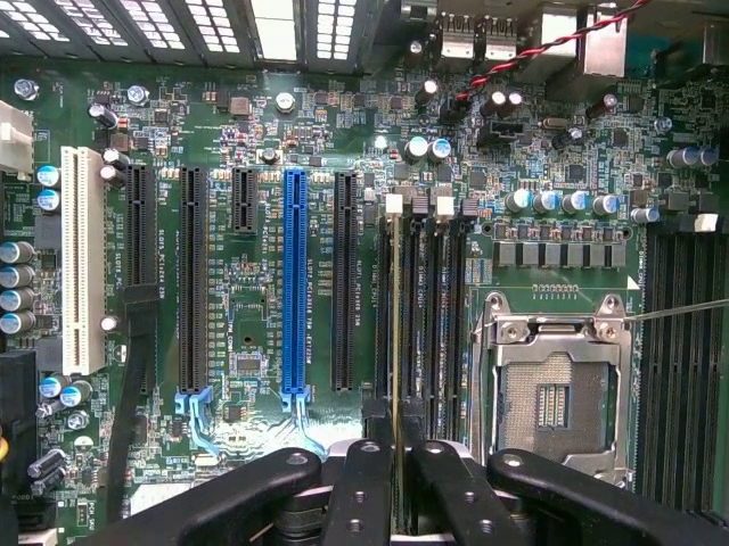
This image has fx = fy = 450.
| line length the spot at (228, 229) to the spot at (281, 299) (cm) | 3.7 |
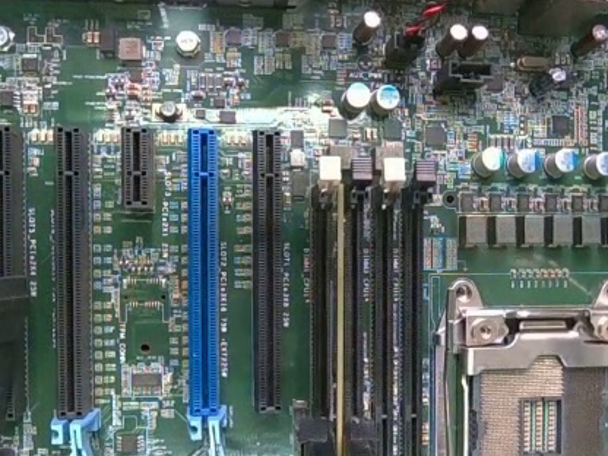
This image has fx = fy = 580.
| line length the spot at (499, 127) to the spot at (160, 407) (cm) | 15.2 |
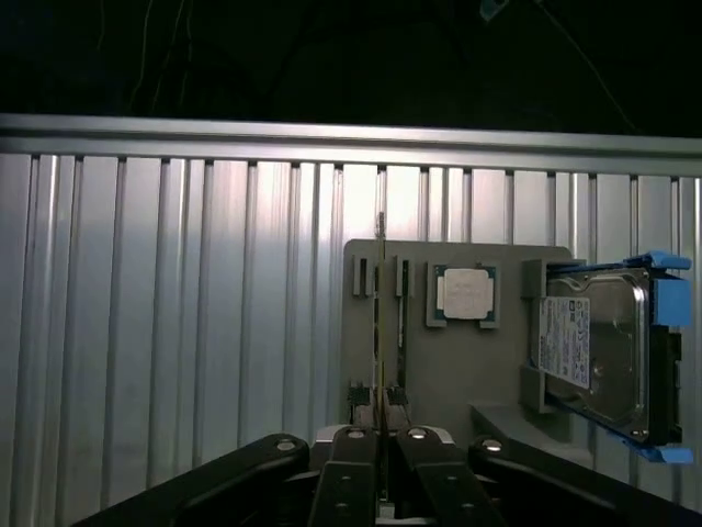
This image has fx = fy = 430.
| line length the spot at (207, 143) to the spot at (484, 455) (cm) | 37.8 |
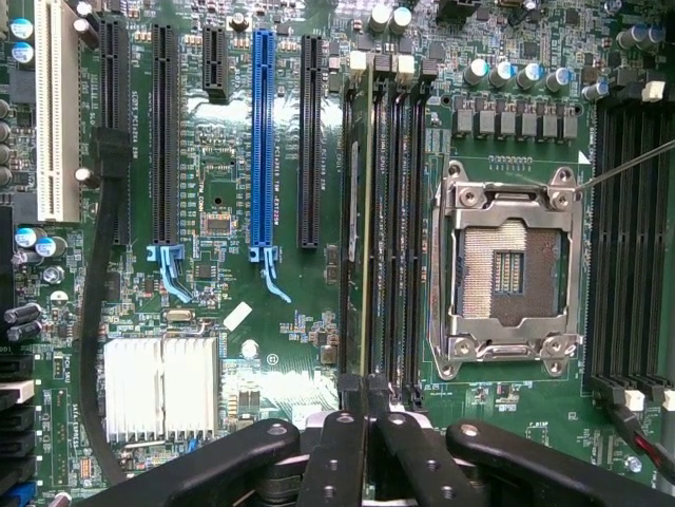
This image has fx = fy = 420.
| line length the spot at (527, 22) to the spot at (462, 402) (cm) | 18.7 |
